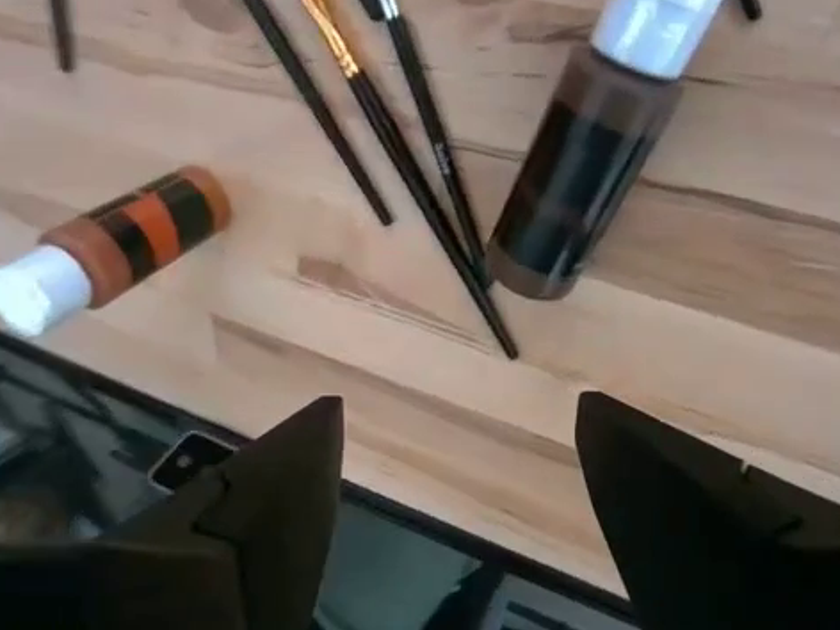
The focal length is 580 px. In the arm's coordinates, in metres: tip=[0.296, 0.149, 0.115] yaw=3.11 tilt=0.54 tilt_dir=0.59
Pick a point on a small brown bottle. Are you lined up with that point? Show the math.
Small brown bottle: pixel (614, 98)
Where the gripper would land: (584, 205)
Error right in the image ≈ 0.002 m
Error up in the image ≈ 0.031 m
Image right, in the arm's axes = (cos(yaw), sin(yaw)) = (cos(3.11), sin(3.11)) = (-1.000, 0.032)
Image up, in the arm's axes = (-sin(yaw), cos(yaw)) = (-0.032, -1.000)
Move = error right × image right + error up × image up = 0.002 × (-1.000, 0.032) + 0.031 × (-0.032, -1.000) = (-0.003, -0.031) m
Goal = tip + move = (0.296, 0.149) + (-0.003, -0.031) = (0.293, 0.118) m
Length of the move = √((-0.003)² + (-0.031)²) = 0.031 m
Lined up (within 0.02 m)? 0.031 ≥ 0.02, so no
